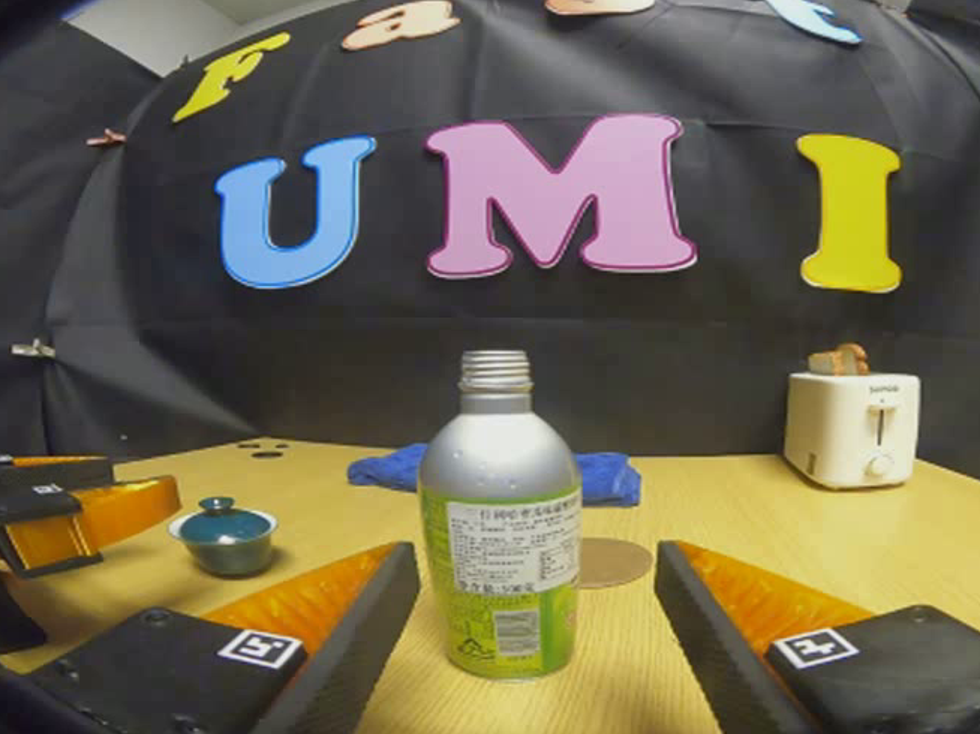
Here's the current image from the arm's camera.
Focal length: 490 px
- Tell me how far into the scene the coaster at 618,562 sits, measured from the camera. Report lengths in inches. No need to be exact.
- 14 in
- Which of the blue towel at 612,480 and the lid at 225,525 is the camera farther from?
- the blue towel
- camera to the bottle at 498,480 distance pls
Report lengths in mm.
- 185 mm
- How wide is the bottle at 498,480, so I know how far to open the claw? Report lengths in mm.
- 65 mm
